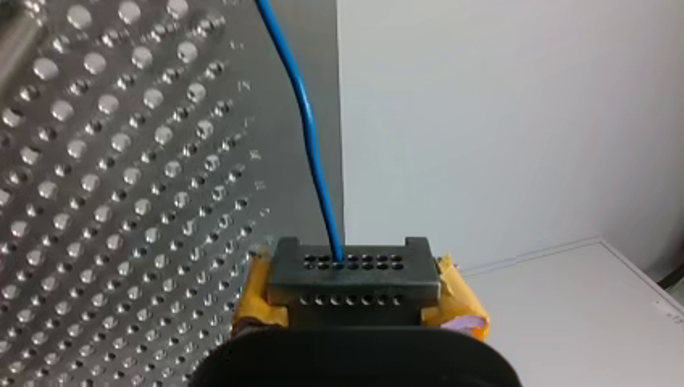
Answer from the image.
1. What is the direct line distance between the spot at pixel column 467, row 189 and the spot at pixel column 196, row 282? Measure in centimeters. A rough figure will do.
Estimated: 103 cm.
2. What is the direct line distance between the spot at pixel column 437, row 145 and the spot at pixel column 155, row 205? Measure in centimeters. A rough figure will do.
Estimated: 94 cm.
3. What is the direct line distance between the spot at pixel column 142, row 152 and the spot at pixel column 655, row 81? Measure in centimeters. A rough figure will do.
Estimated: 134 cm.
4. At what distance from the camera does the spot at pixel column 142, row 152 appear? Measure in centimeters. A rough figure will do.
Around 25 cm.
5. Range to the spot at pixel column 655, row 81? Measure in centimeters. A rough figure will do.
122 cm, roughly.
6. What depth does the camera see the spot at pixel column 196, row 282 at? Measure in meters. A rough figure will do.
0.30 m.
